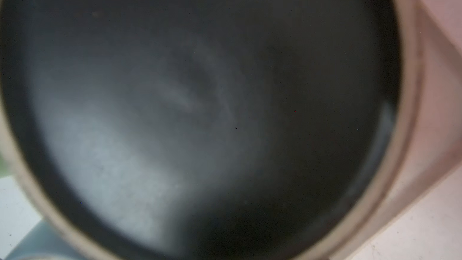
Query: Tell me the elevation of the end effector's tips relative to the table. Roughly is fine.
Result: 0.07 metres
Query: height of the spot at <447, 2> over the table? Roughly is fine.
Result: 0.00 metres
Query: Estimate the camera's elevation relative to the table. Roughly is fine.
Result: 0.16 metres
